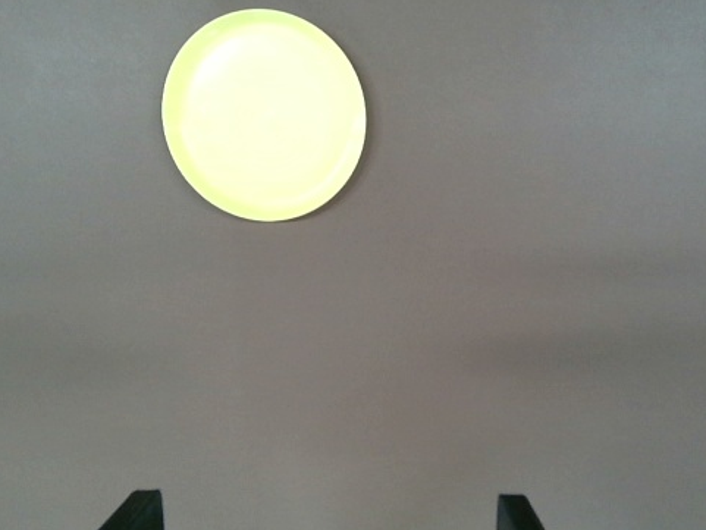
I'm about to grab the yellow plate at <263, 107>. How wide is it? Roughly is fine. 18 centimeters
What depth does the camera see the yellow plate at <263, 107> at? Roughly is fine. 52 centimeters
